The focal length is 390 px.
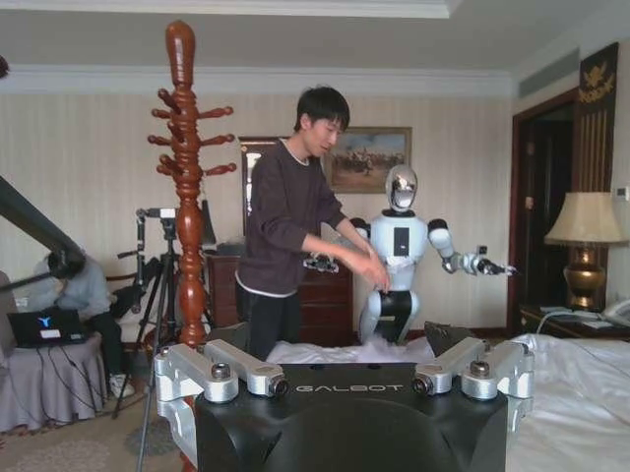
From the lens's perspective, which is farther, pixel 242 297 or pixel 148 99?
pixel 148 99

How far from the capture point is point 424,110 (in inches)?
141.71

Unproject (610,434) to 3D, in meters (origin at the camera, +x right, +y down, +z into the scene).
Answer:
(0.788, 0.519, 1.035)

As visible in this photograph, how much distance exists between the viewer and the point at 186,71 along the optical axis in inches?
45.39

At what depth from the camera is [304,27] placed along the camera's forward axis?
2.700 metres

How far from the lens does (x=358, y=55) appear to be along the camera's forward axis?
3.203 metres

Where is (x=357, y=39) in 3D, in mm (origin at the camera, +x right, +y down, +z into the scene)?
(306, -1523, 2907)

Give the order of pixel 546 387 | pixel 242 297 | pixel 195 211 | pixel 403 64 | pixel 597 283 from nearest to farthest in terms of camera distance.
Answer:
pixel 195 211
pixel 546 387
pixel 242 297
pixel 597 283
pixel 403 64

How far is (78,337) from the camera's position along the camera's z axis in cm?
233.9

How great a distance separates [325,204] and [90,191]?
2.727m

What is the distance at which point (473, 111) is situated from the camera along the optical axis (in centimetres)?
361.8

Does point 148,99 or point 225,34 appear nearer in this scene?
point 225,34

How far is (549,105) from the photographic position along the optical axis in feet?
10.066

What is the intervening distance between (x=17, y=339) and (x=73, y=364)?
352 mm

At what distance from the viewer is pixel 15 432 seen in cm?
215.1

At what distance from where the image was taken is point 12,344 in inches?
87.38

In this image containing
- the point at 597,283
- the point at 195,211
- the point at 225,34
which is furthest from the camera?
the point at 225,34

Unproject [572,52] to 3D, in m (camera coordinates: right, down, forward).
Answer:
(1.873, -1.389, 2.823)

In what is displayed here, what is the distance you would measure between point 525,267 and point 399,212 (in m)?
2.341

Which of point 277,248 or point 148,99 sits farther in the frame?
point 148,99

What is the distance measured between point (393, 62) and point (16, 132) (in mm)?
3394

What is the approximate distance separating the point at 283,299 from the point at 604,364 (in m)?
1.229

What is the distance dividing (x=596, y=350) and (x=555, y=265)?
2306 mm
